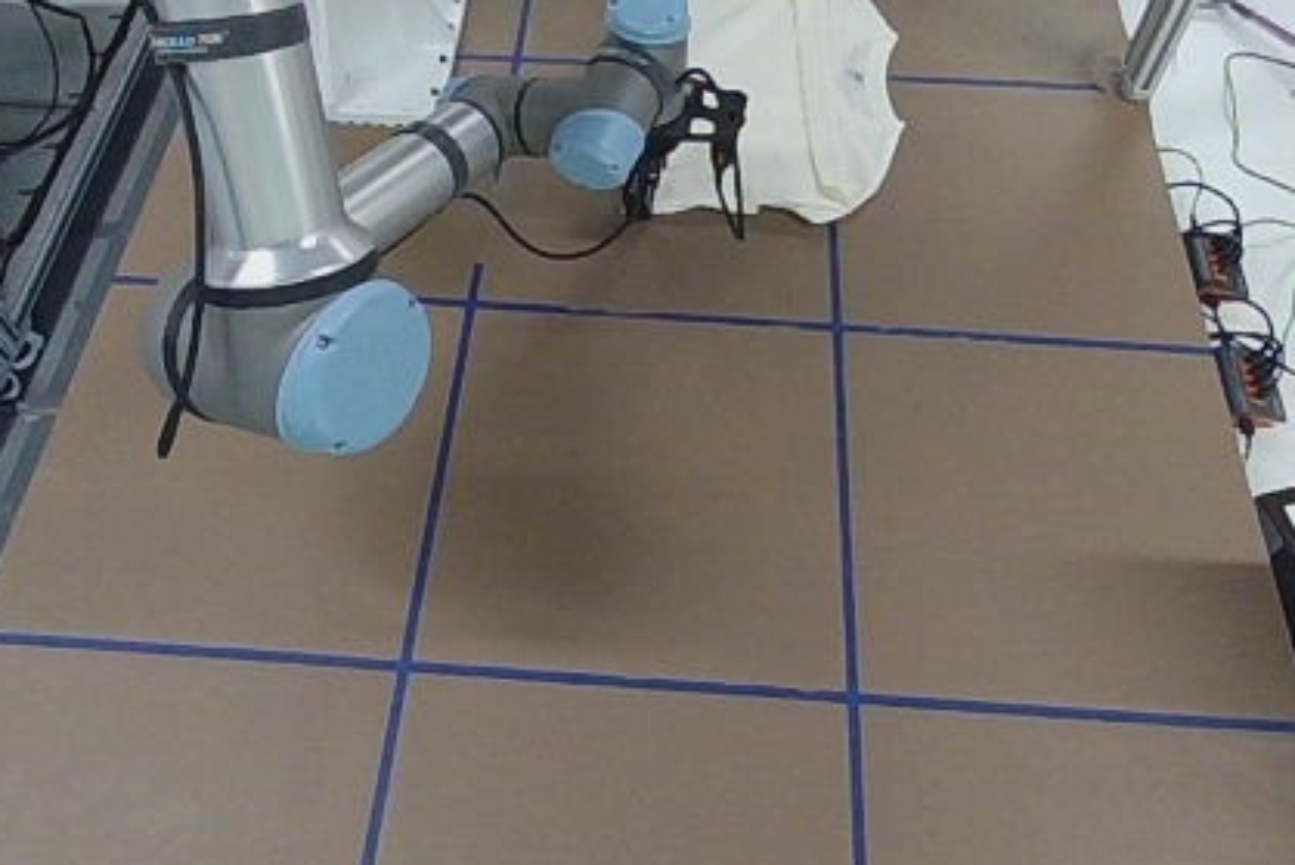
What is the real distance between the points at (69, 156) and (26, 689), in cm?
161.4
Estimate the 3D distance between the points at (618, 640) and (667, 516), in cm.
13.2
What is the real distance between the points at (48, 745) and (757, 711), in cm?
61.0
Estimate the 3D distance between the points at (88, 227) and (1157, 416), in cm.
210.5
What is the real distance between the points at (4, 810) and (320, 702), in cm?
26.4
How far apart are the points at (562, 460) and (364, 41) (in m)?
0.62
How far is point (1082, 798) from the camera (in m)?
0.95
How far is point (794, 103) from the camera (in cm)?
142.0
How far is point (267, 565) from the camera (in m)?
1.07
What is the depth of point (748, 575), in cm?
106.6
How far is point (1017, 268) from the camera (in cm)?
128.5
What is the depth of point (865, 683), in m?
1.01
